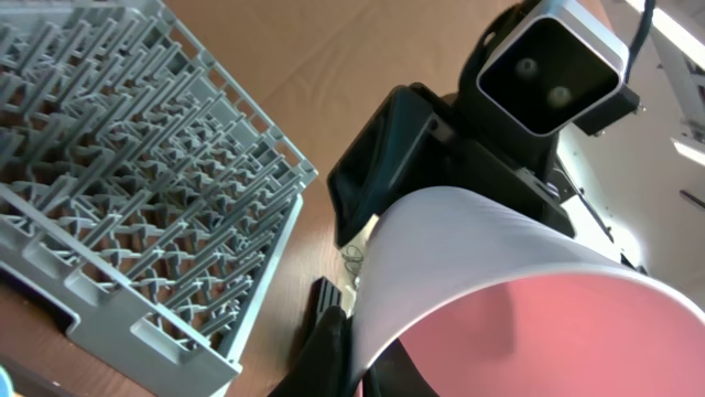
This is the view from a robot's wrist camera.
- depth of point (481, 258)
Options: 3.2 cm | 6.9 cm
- 6.9 cm
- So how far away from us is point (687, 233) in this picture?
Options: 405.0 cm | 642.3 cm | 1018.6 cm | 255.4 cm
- 405.0 cm
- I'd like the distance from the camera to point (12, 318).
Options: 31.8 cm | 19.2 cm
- 31.8 cm
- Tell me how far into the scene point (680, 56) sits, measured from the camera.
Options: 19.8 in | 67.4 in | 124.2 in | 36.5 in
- 124.2 in
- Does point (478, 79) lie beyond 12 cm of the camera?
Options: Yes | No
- Yes
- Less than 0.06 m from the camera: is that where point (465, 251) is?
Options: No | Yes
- No
